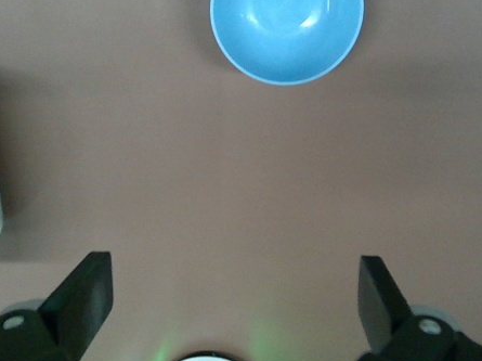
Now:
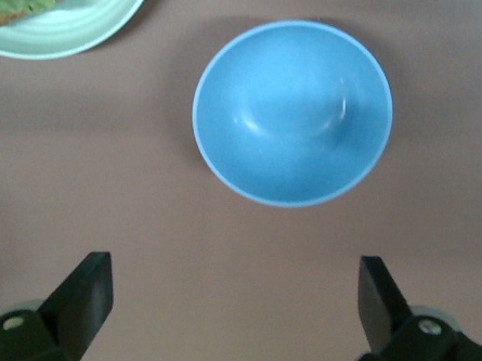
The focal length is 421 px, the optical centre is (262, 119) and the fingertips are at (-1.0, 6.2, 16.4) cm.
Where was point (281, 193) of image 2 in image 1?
[280, 75]
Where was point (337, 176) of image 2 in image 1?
[323, 60]
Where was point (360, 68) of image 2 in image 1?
out of view
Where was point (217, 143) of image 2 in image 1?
[229, 36]
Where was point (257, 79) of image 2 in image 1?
out of view
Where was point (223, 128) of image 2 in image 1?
[233, 22]
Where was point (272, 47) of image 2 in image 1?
out of view
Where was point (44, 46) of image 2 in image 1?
out of view
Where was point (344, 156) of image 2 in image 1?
[329, 42]
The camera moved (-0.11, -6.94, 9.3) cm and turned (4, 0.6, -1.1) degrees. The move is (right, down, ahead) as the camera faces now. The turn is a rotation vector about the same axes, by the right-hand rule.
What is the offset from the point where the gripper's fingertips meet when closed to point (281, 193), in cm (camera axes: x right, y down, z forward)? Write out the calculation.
In image 1: (280, 75)
Lens distortion: small
With the camera's turn undone = (280, 75) rotated by (-4, -0.6, 1.1) degrees = (276, 105)
Disparity in y = 105 − 193 = -88 px
Pixels from centre = 105 − 119 = -14 px
Depth = (focal length × move down − pixels from centre × move ahead) ÷ disparity = (421 × (-6.94) − (-14) × 9.3) ÷ (-88) = (-2921.74 − (-130.2)) ÷ (-88) = -2791.54 ÷ (-88) = 31.7 cm
Right of the camera = (x − centre x) × depth ÷ focal length = (281 − 262) × 31.7 ÷ 421 = 1.4 cm
Down from the camera = (y − centre y) × depth ÷ focal length = (193 − 119) × 31.7 ÷ 421 = 5.6 cm
Offset = (right, down, depth) − fingertips = (1.4, 5.6, 31.7) − (-1.0, 6.2, 16.4) = (2.4, -0.6, 15.3) cm
If I closed now, would that point be between the fingertips? no
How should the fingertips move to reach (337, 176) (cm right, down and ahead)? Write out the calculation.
In image 1: (323, 60)
Lens distortion: small
With the camera's turn undone = (323, 60) rotated by (-4, -0.6, 1.1) degrees = (319, 91)
Disparity in y = 91 − 176 = -85 px
Pixels from centre = 91 − 119 = -28 px
Depth = (focal length × move down − pixels from centre × move ahead) ÷ disparity = (421 × (-6.94) − (-28) × 9.3) ÷ (-85) = (-2921.74 − (-260.4)) ÷ (-85) = -2661.34 ÷ (-85) = 31.3 cm
Right of the camera = (x − centre x) × depth ÷ focal length = (337 − 262) × 31.3 ÷ 421 = 5.6 cm
Down from the camera = (y − centre y) × depth ÷ focal length = (176 − 119) × 31.3 ÷ 421 = 4.2 cm
Offset = (right, down, depth) − fingertips = (5.6, 4.2, 31.3) − (-1.0, 6.2, 16.4) = (6.6, -2.0, 14.9) cm
If I closed now, would that point be between the fingertips? no
